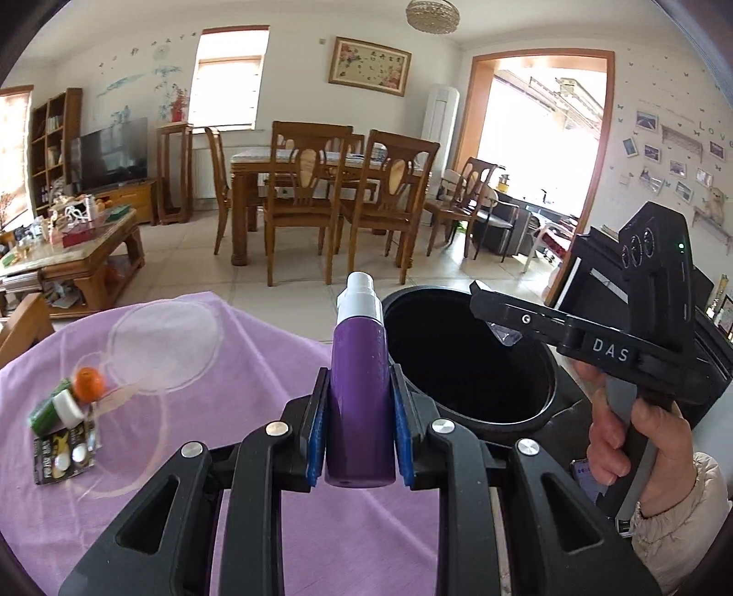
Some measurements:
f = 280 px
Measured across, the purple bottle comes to 23mm.
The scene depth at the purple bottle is 96mm.
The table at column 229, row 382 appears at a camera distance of 247mm.
